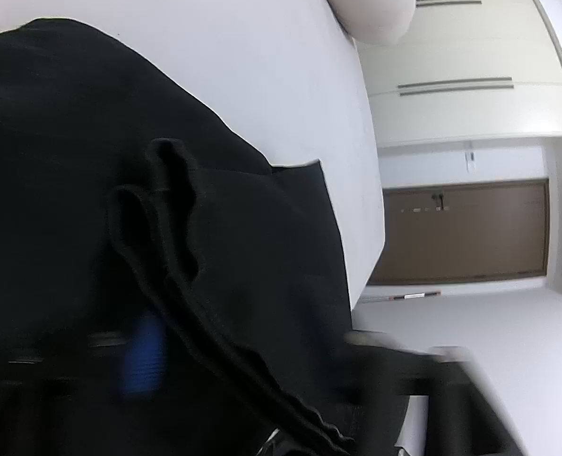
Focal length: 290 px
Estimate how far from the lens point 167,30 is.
19.6 centimetres.
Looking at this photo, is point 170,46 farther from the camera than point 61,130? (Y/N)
Y.
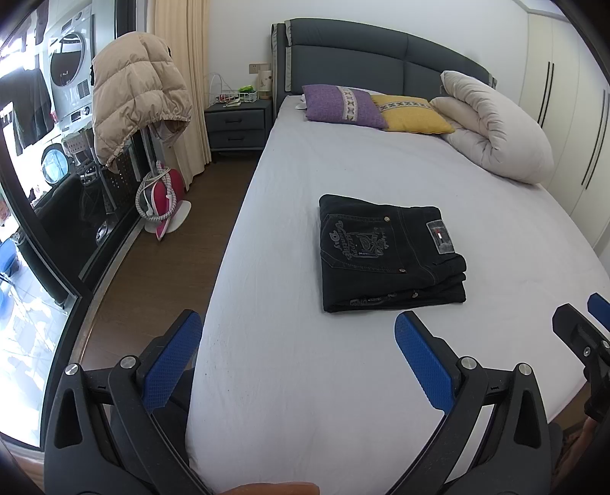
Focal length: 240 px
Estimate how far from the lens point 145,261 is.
114.8 centimetres.
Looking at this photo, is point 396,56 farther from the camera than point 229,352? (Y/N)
Y.
